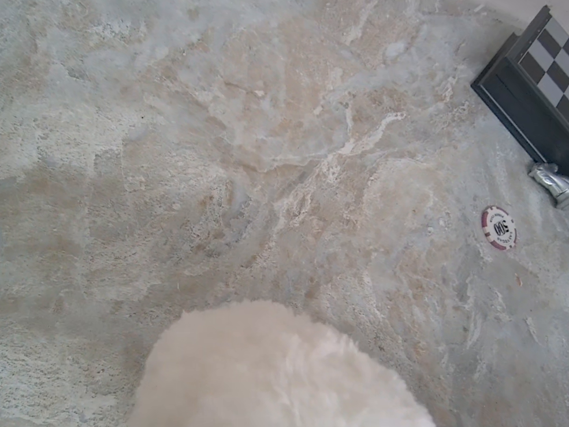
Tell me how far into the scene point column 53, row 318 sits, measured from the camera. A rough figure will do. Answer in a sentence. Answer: It's about 20 centimeters away.
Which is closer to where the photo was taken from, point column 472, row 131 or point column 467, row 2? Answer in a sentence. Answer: The nearer one is point column 472, row 131.
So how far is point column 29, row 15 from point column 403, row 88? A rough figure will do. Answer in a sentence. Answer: It's about 33 centimeters.
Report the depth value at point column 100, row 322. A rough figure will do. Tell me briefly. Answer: Close to 22 centimeters.
